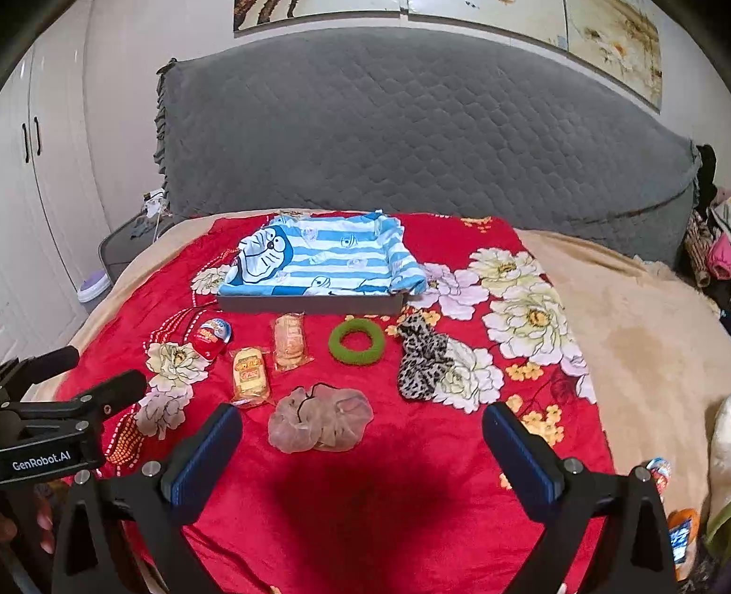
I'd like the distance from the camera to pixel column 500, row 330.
15.1 in
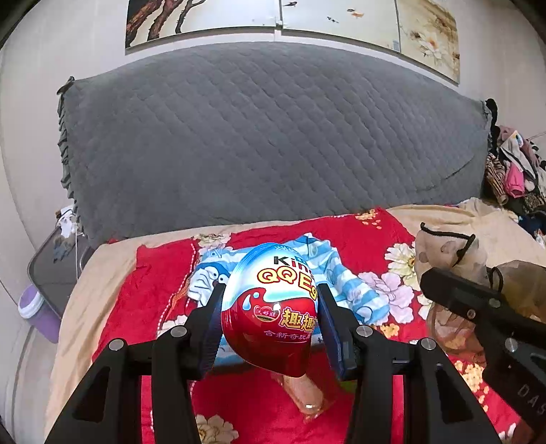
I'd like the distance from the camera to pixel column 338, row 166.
28.0 in
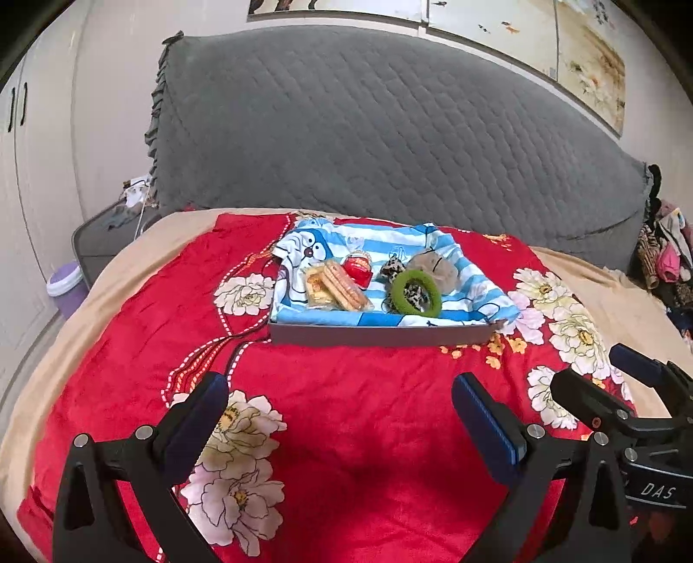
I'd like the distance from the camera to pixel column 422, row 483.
7.5 in
